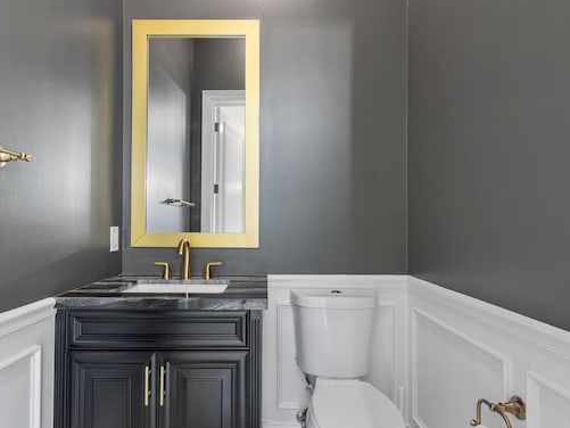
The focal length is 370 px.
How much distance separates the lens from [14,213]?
1006 mm

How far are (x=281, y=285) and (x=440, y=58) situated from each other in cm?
120

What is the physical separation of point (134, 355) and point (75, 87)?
994mm

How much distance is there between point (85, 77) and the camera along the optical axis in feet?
4.70

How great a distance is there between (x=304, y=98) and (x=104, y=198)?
1.06 m

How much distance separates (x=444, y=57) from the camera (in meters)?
1.51

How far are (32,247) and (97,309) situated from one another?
0.93 ft

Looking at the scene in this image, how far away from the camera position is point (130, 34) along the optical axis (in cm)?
182

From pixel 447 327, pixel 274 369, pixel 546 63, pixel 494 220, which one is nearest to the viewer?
pixel 546 63

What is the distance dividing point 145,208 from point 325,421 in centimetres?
124

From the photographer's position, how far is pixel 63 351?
1189mm

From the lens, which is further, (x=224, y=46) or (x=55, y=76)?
(x=224, y=46)

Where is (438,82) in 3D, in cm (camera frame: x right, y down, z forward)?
(62, -53, 156)

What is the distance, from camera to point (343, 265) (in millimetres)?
1855

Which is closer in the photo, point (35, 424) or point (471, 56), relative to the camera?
point (35, 424)

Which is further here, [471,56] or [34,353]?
[471,56]

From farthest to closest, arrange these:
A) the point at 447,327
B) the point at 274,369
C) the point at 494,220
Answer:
the point at 274,369 > the point at 447,327 > the point at 494,220

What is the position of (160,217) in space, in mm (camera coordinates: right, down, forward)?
(-620, 21, 1818)

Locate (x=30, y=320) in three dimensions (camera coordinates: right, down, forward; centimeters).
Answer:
(-75, 31, 104)

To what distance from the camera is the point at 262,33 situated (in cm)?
185

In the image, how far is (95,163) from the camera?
59.2 inches

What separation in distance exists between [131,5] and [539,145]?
1852mm

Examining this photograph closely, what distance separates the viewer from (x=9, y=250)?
0.98 m
